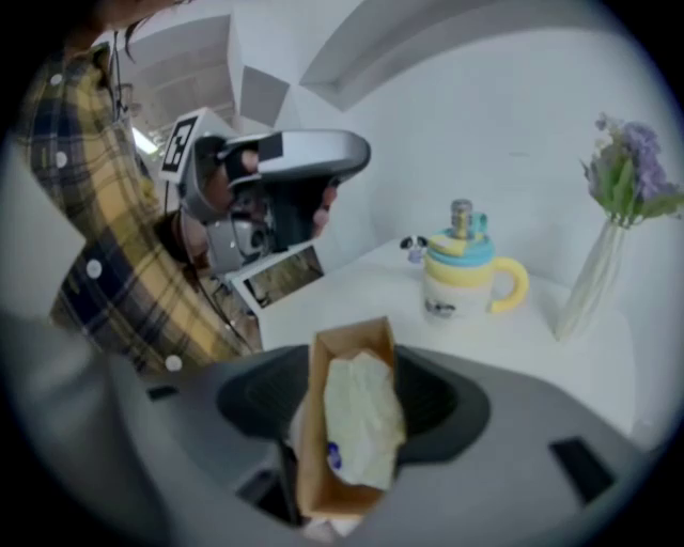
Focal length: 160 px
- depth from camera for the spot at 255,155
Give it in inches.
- The spot at 255,155 is at a depth of 3.6in.
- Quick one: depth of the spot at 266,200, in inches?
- From the viewpoint of this photo, the spot at 266,200 is 5.5in away.
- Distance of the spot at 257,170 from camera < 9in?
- Yep.
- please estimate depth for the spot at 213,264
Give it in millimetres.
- The z-distance from the camera to the spot at 213,264 is 124mm.
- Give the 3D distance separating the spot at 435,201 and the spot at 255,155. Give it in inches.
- Measured in 3D, the distance from the spot at 435,201 to the spot at 255,155 is 19.8in.
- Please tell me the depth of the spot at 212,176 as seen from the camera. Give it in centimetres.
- The range from the camera to the spot at 212,176 is 9.9cm.
